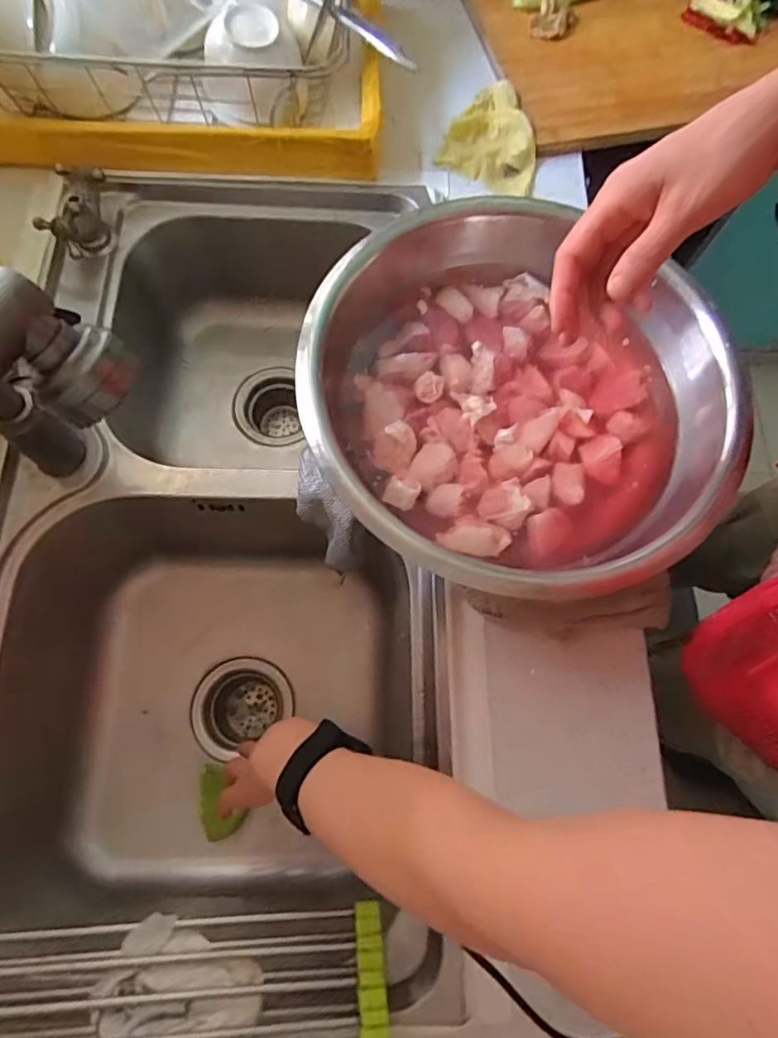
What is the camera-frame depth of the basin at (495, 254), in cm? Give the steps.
Edges: (295, 399), (751, 399)
Physical size parallel to the image plane ~ 37.8 cm
Size in the image = 751 - 295 = 456 px
Focal length ~ 570 px
Distance from the camera = focal length * physical size / size in the image = 570 * 37.8 / 456 = 47.2 cm
